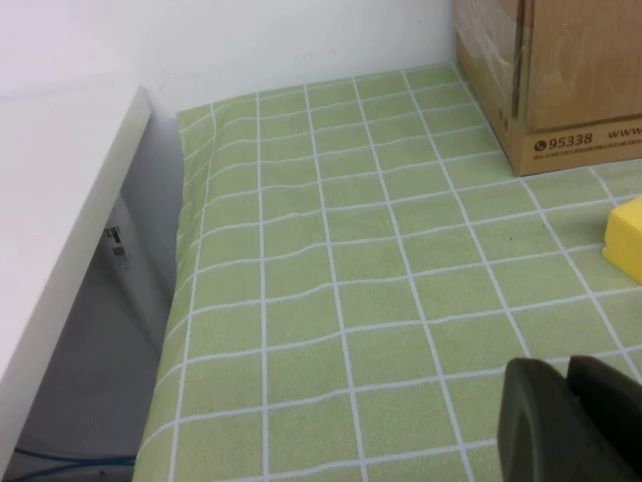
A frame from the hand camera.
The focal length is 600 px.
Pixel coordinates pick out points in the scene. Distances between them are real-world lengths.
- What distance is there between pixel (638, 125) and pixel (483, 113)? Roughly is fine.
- 0.13 m
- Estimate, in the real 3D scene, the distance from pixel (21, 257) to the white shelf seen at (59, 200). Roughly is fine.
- 0.07 m
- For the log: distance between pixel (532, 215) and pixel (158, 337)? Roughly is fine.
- 0.48 m
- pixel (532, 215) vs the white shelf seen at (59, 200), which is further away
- the white shelf seen at (59, 200)
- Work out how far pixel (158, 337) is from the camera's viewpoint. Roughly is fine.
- 0.73 m
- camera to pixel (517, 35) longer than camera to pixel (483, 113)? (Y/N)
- N
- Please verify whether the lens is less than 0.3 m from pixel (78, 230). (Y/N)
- N
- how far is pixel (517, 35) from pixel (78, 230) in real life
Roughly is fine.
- 0.33 m
